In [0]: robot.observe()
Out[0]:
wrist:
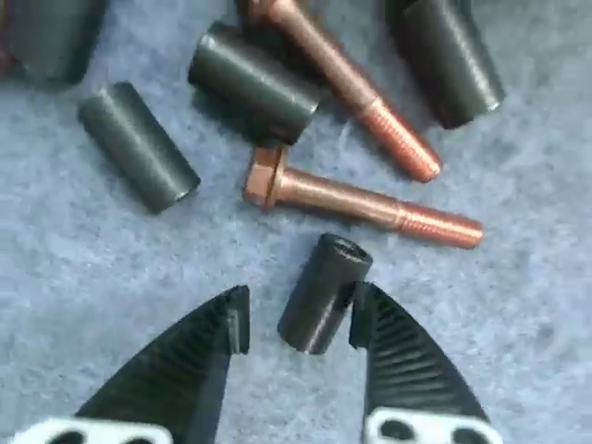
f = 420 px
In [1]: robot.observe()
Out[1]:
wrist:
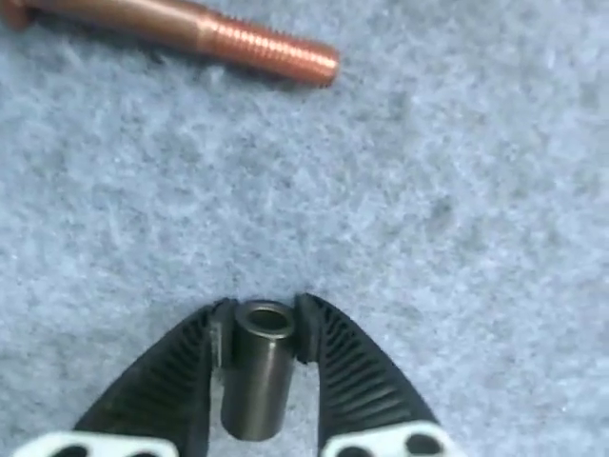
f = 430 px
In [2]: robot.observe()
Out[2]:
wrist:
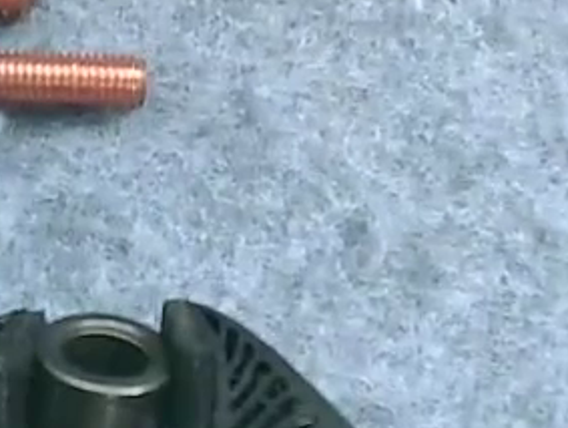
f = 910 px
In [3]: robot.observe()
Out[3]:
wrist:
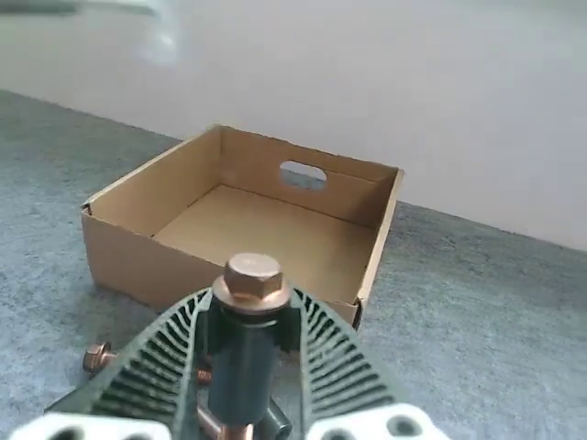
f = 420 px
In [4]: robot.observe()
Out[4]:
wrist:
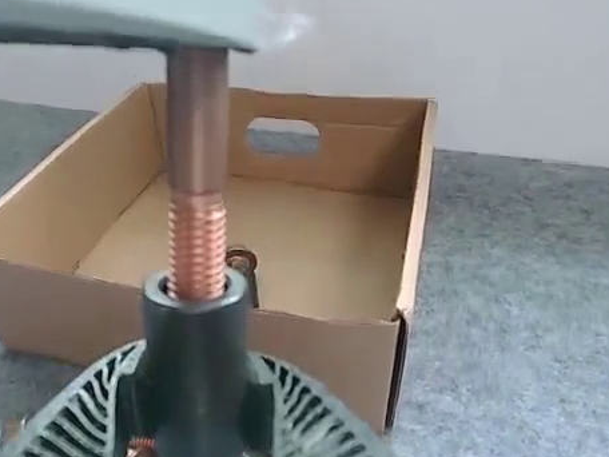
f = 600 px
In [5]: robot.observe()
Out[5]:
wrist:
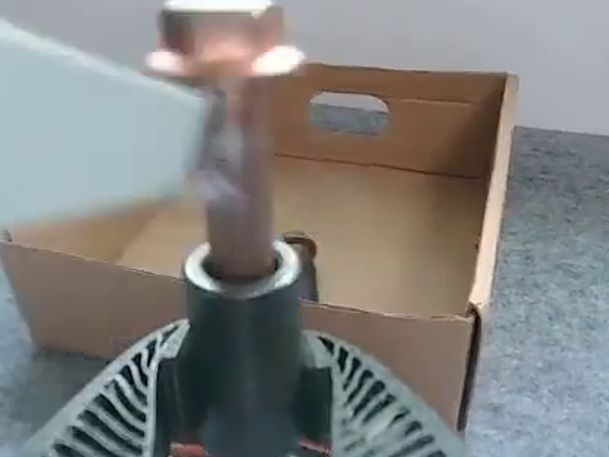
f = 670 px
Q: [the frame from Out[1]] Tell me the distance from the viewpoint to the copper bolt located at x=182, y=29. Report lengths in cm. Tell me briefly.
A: 8.6 cm.
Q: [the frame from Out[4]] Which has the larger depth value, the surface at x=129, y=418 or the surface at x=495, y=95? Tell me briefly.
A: Farther: the surface at x=495, y=95
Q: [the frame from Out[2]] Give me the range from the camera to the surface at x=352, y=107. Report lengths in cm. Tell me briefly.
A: It's roughly 15.8 cm from the lens.
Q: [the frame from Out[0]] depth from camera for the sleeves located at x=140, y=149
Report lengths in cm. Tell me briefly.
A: Approximately 11.8 cm.
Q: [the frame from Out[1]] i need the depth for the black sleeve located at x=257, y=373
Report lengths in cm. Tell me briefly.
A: Depth: 10.8 cm.
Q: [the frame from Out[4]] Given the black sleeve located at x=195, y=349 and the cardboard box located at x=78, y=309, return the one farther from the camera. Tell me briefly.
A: The cardboard box lies farther out.
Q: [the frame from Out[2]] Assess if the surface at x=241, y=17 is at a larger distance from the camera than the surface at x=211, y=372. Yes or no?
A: Yes.
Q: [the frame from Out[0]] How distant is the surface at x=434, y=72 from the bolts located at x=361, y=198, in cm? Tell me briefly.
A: Estimated: 3.8 cm.
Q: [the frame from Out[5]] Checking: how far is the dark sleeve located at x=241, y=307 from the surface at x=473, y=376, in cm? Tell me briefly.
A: Approximately 15.0 cm.
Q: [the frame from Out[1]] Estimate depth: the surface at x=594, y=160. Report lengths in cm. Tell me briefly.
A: Roughly 10.7 cm.
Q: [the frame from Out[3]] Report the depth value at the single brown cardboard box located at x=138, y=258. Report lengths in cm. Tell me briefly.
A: I'd say 25.5 cm.
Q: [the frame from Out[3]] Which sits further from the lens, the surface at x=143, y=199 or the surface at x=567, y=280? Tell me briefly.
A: The surface at x=567, y=280 is farther.
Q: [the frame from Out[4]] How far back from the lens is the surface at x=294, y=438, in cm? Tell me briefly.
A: Somewhere near 9.5 cm.
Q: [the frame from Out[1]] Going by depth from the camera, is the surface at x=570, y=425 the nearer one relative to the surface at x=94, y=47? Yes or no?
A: No.
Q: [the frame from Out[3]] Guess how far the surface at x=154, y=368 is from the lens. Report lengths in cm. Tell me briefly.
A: About 8.8 cm.
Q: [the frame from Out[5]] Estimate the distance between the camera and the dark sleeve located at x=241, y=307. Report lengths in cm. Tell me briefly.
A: About 9.6 cm.
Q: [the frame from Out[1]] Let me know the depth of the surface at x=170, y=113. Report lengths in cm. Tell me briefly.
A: The depth is 10.0 cm.
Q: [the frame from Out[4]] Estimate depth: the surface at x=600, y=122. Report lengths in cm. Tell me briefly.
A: Maybe 40.2 cm.
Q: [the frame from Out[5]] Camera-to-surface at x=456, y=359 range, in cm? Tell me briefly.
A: Its depth is about 22.0 cm.
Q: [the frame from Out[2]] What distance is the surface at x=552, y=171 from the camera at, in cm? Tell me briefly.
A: 16.2 cm from the camera.
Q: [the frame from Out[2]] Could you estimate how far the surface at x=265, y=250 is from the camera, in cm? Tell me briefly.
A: The surface at x=265, y=250 sits about 15.7 cm away.
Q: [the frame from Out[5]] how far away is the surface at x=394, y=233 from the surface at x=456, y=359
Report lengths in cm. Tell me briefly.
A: Best guess: 13.6 cm.
